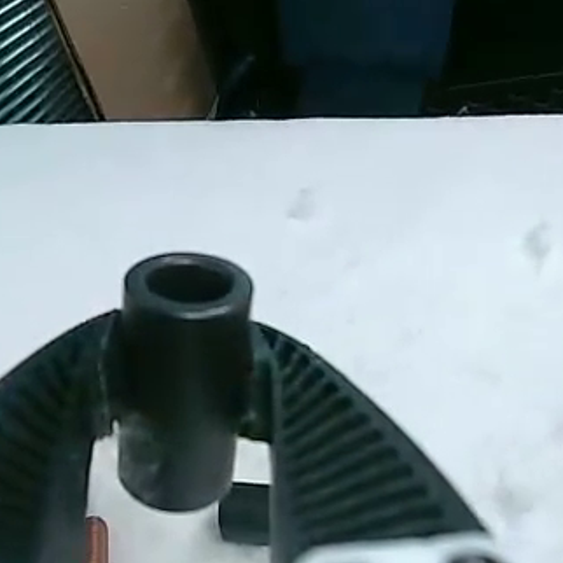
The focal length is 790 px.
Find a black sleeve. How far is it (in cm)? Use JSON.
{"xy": [182, 376], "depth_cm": 11.9}
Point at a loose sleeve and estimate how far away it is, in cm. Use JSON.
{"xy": [247, 511], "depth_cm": 22.2}
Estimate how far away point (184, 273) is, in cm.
13.2
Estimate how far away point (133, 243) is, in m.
0.347
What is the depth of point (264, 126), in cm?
40.2
